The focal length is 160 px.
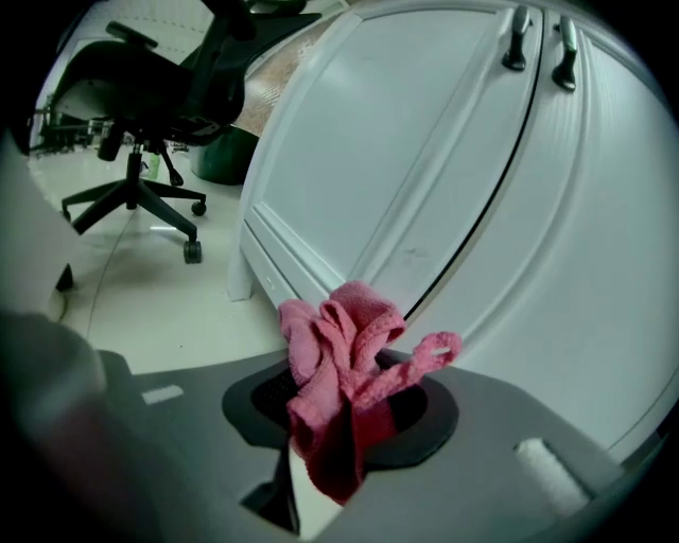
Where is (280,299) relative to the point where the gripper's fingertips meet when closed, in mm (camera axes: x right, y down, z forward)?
(-64, -14, 72)

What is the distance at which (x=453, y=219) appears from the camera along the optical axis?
0.073 m

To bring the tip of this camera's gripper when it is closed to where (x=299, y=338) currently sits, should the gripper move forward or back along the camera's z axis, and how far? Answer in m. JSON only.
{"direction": "back", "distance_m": 0.019}

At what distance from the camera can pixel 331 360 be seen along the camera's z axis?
0.079 m

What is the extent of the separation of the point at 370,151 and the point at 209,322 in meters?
0.396

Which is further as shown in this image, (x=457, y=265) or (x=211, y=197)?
(x=211, y=197)

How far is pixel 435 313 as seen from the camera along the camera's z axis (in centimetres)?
8.1

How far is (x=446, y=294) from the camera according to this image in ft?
0.254

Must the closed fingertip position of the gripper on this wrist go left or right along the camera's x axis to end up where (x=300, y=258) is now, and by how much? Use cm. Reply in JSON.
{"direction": "left", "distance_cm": 3.2}

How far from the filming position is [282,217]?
179 millimetres

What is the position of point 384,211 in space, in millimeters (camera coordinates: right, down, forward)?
(29, -37, 101)

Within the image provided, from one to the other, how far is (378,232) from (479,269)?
64mm

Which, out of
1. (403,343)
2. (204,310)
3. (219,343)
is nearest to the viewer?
(403,343)

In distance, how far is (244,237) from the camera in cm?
25.2

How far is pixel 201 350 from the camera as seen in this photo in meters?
0.216

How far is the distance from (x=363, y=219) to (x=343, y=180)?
0.040 m

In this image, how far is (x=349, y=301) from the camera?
0.333 feet

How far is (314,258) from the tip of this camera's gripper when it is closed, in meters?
0.074

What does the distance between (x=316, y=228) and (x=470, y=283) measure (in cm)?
12.4

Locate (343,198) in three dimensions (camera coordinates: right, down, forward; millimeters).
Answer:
(2, -55, 123)

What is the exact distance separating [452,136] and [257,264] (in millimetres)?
252

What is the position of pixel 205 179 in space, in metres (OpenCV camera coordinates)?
(-1.245, -0.798, 1.094)

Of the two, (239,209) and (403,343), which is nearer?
(403,343)

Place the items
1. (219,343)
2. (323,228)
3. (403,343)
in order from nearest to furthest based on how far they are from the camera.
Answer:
(403,343) < (323,228) < (219,343)

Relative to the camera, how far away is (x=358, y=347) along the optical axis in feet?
0.275

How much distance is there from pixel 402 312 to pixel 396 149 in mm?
109
